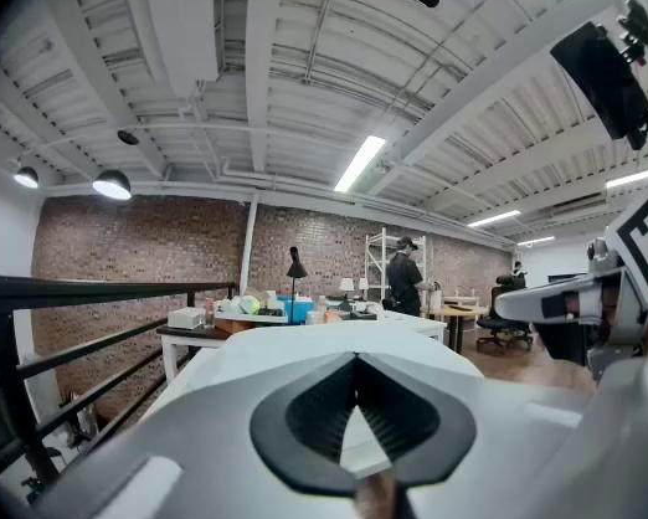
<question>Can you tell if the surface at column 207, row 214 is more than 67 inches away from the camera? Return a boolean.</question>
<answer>True</answer>
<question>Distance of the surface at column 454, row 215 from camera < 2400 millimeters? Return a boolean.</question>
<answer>False</answer>
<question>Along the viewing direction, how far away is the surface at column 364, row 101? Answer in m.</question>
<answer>1.650</answer>
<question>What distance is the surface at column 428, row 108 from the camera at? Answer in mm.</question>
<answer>1589</answer>
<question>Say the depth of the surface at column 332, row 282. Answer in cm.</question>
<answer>332.8</answer>
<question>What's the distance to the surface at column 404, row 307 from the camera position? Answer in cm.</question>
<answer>189.2</answer>
